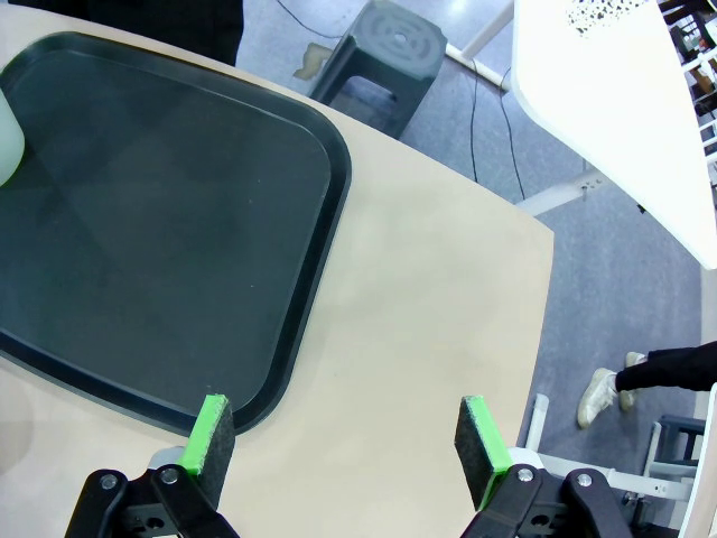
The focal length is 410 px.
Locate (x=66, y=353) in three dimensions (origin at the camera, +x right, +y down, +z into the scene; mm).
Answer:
(-208, 53, 230)

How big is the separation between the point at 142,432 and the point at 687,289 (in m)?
2.722

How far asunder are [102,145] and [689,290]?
109.67 inches

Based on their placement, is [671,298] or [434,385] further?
[671,298]

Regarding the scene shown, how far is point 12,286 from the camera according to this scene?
220mm

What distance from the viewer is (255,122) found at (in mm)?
307

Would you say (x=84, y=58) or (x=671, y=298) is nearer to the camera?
(x=84, y=58)

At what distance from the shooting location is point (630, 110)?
531mm

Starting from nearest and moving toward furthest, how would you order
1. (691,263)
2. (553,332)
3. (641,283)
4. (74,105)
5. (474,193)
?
(74,105), (474,193), (553,332), (641,283), (691,263)

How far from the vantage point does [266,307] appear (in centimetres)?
28.6

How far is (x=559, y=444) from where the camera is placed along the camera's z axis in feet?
4.425

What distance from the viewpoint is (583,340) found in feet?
4.814

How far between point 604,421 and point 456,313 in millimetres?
1588

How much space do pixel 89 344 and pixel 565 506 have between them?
11.33 inches

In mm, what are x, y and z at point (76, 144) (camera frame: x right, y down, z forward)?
(-225, -107, 253)

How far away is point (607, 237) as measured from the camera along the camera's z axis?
1.639 meters

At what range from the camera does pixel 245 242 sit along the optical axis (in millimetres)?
289

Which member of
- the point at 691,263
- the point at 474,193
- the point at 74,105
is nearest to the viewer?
the point at 74,105

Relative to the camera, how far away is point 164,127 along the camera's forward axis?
11.04 inches

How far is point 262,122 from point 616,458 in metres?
1.952

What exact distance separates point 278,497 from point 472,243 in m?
0.271

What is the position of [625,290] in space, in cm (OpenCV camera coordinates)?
(125.2, 5.9, 162.5)
